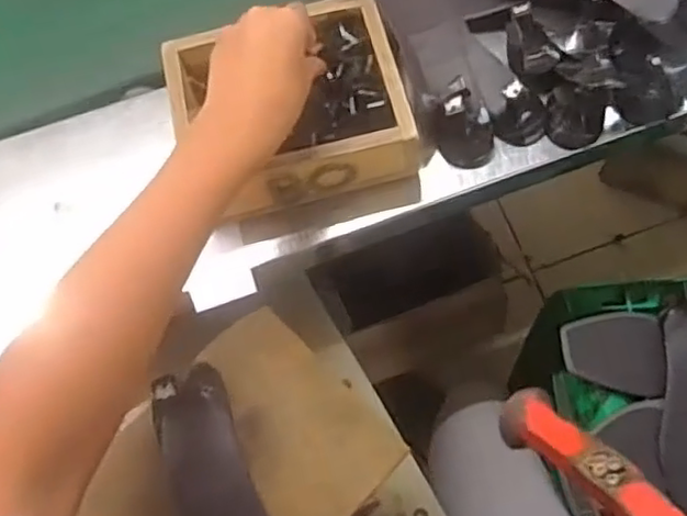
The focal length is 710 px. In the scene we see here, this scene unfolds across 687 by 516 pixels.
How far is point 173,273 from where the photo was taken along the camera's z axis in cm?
41.9

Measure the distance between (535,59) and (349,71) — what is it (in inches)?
6.26

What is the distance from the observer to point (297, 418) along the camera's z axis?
1.587 ft

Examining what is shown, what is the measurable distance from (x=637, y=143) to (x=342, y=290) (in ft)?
1.996

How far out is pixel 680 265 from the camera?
1.338 meters

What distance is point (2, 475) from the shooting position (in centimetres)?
32.9

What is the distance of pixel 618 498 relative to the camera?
34.2 centimetres

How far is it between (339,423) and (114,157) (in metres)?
0.300

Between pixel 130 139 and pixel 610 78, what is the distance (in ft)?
1.326

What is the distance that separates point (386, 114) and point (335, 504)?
0.911 ft

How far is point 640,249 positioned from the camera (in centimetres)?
135.4

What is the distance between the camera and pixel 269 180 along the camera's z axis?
529 mm

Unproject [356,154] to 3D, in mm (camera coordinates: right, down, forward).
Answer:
(12, -82, 540)

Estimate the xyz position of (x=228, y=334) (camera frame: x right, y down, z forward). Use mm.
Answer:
(-79, 51, 523)

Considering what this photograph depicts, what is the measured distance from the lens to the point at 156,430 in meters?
0.491

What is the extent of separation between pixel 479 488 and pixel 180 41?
1.512ft

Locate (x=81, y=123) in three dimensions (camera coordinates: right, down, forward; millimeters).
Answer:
(-225, -121, 631)

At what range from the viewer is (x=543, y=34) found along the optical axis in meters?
0.568
